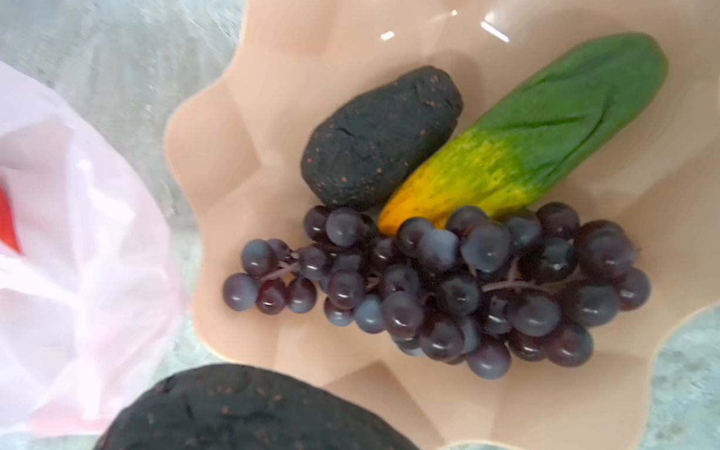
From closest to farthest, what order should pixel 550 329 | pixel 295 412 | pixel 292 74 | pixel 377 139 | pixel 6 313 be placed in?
pixel 295 412, pixel 6 313, pixel 550 329, pixel 377 139, pixel 292 74

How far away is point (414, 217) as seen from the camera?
19.4 centimetres

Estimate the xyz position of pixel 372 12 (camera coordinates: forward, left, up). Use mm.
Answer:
(229, -4, 105)

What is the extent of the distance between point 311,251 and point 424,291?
58mm

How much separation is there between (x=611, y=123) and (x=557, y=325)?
78 mm

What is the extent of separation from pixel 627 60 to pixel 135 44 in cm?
28.6

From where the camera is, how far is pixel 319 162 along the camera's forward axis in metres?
0.20

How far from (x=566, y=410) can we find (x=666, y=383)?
3.51 inches

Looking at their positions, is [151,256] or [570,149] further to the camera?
[570,149]

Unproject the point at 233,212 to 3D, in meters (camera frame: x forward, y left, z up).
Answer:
(0.216, 0.073, 0.007)

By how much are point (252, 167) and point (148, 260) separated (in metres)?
0.09

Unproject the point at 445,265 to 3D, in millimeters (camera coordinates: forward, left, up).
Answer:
(177, -34, -17)

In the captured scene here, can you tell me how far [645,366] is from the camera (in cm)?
18.5

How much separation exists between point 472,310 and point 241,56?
0.17 m

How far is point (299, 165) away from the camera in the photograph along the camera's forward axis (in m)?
0.24

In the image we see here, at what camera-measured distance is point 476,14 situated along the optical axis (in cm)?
23.1

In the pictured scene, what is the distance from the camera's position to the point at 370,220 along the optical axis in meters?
0.21

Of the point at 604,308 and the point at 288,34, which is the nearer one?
the point at 604,308

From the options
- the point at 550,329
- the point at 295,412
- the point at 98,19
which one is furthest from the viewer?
the point at 98,19

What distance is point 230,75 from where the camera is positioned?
211 millimetres

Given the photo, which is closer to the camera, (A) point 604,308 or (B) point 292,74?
(A) point 604,308

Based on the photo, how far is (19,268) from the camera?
0.13 metres

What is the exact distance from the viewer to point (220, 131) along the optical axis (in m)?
0.21
